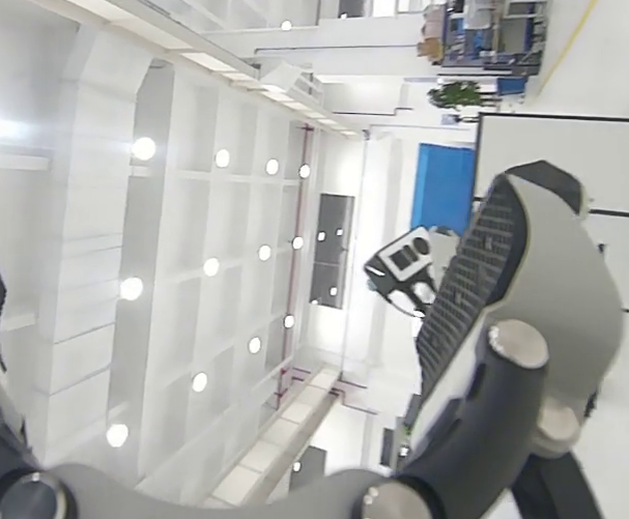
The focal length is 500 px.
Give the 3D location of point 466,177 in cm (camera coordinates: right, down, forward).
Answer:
(65.8, -36.6, 233.3)

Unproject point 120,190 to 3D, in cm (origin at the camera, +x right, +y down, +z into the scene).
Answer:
(-162.4, -58.1, 404.7)

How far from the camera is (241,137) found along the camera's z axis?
566.4 centimetres

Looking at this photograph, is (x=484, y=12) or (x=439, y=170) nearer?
(x=439, y=170)

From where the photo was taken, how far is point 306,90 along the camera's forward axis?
6126 mm

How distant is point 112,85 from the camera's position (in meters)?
3.738

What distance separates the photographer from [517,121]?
82.28 inches

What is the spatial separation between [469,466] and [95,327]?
4.448 m

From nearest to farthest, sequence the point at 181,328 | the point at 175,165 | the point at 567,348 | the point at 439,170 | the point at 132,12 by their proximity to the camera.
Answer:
the point at 567,348 → the point at 439,170 → the point at 132,12 → the point at 175,165 → the point at 181,328

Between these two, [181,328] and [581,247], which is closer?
[581,247]

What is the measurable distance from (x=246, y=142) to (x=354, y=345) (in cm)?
295.3

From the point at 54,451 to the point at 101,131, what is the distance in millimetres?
2645

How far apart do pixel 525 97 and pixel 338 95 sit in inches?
84.45

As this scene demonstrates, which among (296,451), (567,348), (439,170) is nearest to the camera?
(567,348)

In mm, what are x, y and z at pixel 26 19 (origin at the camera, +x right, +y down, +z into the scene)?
(-2106, -1793, 3151)

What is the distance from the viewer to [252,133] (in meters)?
5.849

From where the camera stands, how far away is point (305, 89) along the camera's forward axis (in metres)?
6.148

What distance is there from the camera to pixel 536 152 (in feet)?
6.798

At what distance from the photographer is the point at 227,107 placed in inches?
208.93

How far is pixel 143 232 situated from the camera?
4.509 meters

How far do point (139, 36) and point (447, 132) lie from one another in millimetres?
3949

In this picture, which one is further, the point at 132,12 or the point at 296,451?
the point at 296,451

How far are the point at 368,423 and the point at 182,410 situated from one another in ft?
8.450
